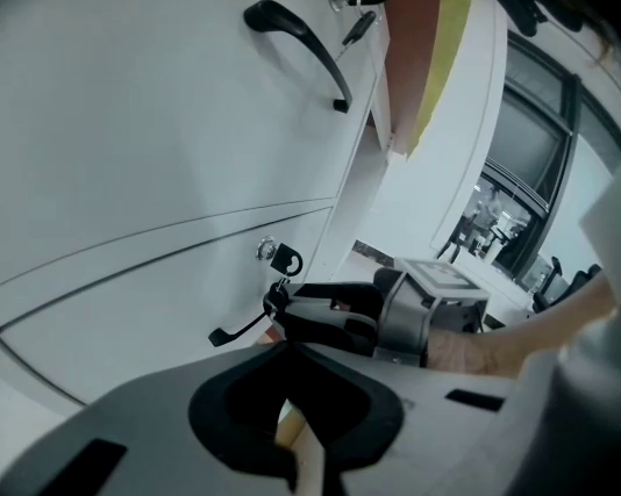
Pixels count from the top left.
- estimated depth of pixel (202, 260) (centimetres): 8.1
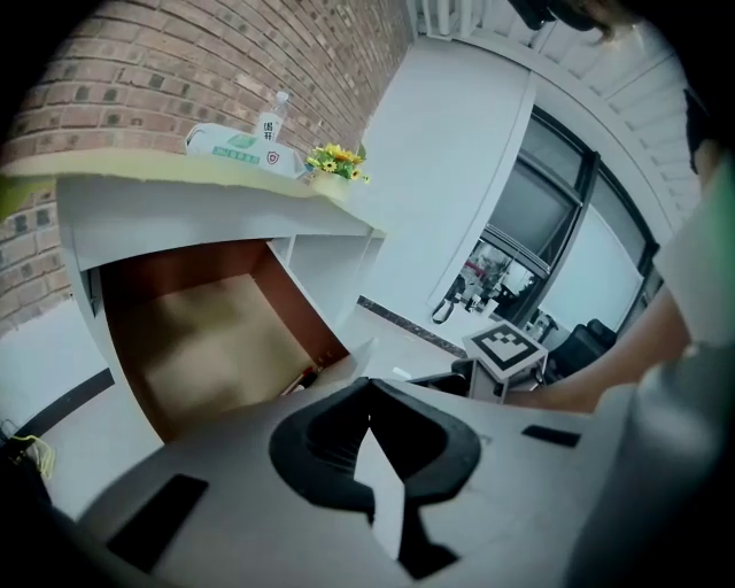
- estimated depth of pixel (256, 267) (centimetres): 33.8
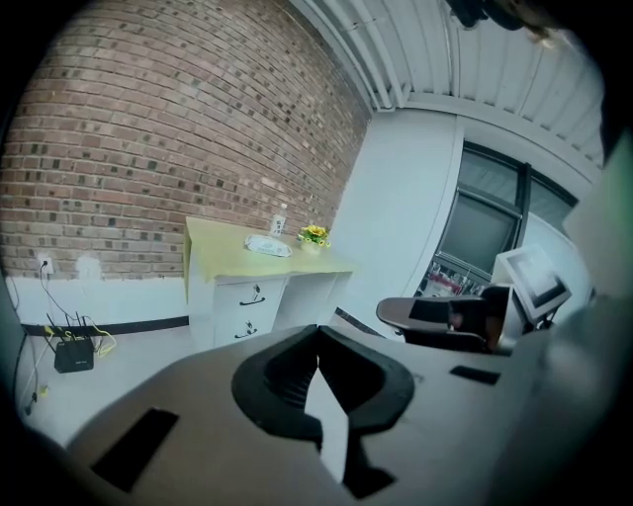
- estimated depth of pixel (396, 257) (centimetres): 139.7
